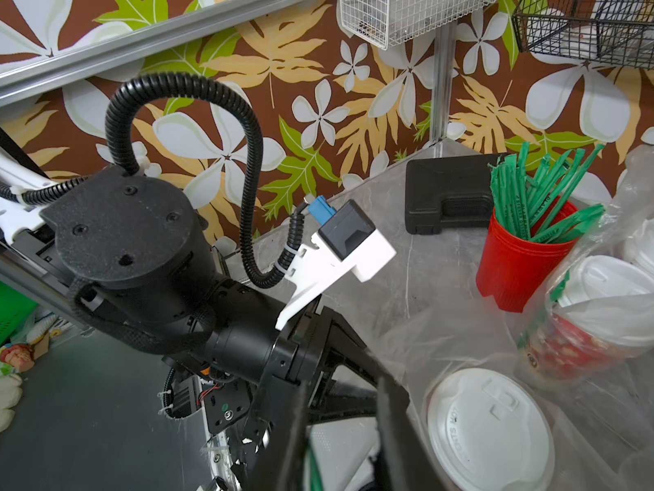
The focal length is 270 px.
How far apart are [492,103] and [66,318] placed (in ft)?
3.54

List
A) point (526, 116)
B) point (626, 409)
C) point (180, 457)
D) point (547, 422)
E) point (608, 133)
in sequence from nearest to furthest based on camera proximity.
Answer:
point (547, 422) < point (626, 409) < point (180, 457) < point (608, 133) < point (526, 116)

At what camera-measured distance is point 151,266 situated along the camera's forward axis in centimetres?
13.1

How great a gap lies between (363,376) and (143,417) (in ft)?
1.55

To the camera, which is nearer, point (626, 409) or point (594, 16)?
point (626, 409)

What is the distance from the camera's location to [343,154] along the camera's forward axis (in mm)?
748

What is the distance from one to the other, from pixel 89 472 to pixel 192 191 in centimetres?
47.4

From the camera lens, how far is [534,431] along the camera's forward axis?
200 millimetres

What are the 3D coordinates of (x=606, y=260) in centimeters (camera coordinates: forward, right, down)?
(27.3, 28.6, 1.5)

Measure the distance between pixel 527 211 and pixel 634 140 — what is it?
0.28 metres

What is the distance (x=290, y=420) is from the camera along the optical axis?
0.252 feet

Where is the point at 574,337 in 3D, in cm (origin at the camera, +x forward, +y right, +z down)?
(26.7, 24.8, 8.5)

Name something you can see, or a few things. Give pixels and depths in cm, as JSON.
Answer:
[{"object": "white lid", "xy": [488, 429], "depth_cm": 20.9}]

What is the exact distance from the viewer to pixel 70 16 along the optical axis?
39.5cm

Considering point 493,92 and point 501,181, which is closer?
point 501,181

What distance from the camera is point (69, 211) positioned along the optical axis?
13.9cm

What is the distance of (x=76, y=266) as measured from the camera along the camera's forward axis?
4.95 inches

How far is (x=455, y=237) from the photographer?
0.56m
